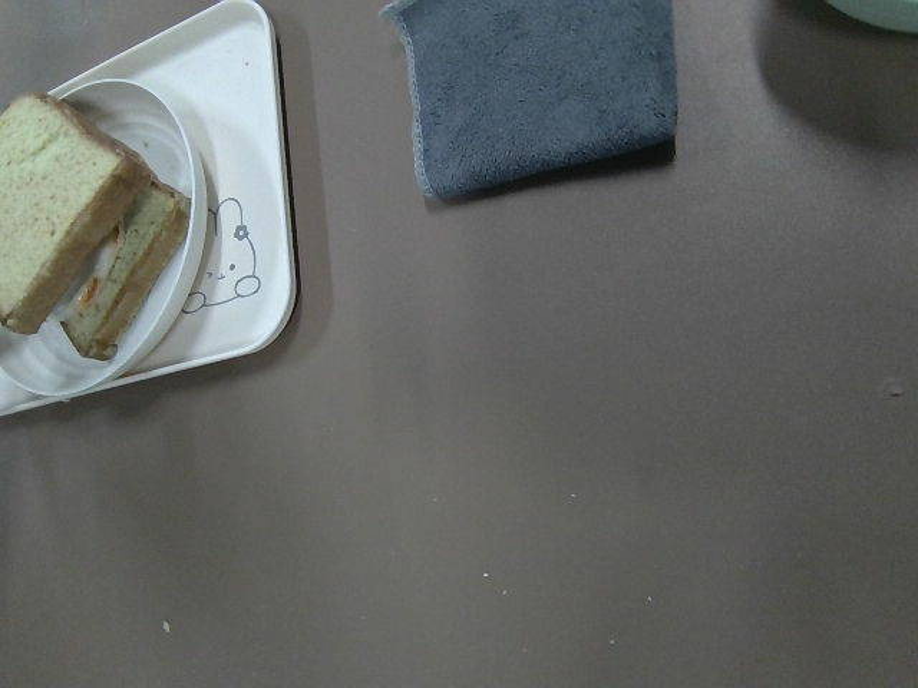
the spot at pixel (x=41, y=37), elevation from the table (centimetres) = 0.0
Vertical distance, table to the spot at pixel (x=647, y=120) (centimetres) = 1.6
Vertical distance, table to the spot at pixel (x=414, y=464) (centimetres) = 0.0
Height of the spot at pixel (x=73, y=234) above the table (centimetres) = 4.8
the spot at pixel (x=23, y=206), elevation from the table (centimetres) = 5.6
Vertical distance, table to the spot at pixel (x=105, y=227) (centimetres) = 3.5
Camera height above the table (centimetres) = 29.0
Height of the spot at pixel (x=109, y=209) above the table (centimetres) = 3.9
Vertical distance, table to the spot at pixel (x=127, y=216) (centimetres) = 2.4
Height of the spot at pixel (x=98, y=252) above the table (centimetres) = 2.3
